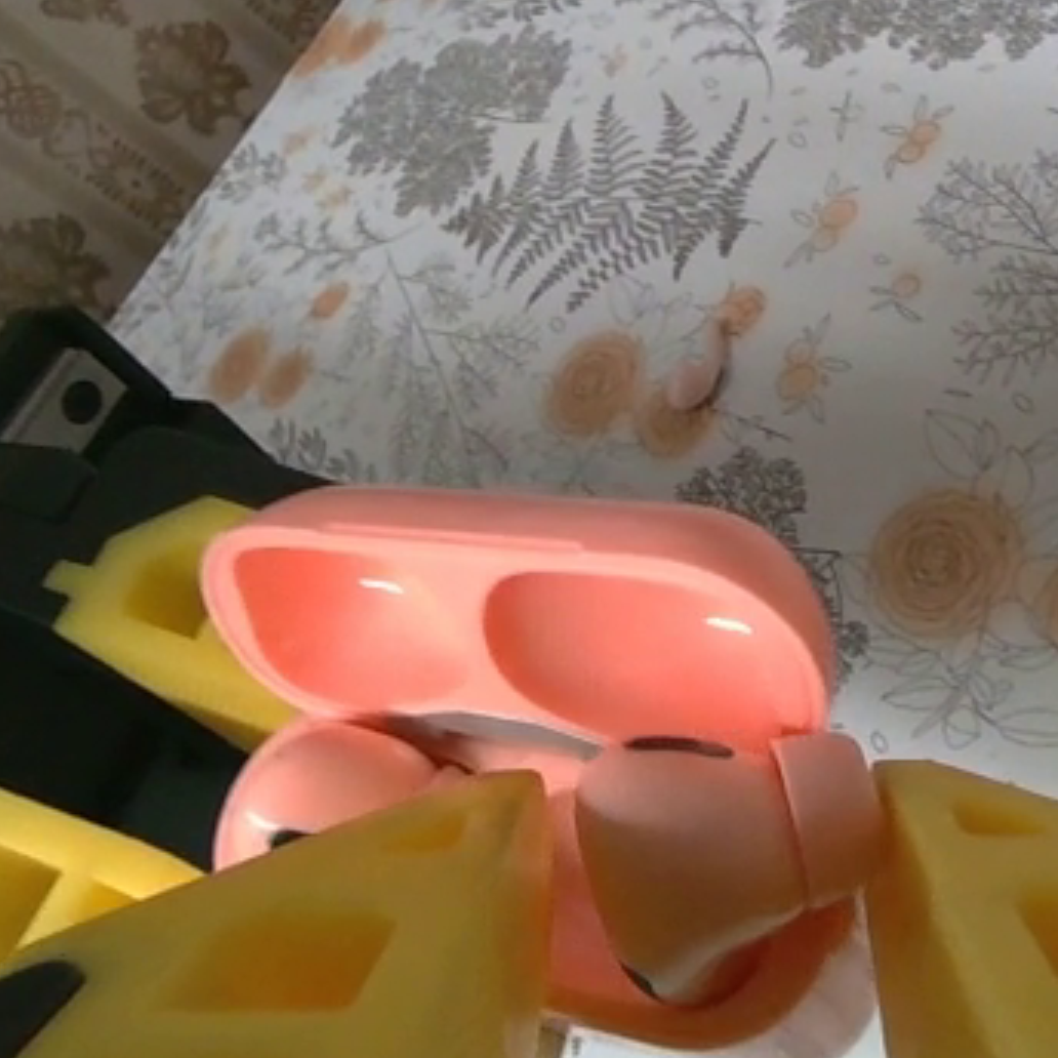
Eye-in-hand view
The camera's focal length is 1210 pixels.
Set the gripper width for the earbud at <715, 844>: how wide is it?
[1] 39 millimeters
[2] 19 millimeters

2

Tell me the distance from the camera to the earbud at <715, 844>.
[1] 306 millimeters
[2] 155 millimeters
[3] 79 millimeters

3

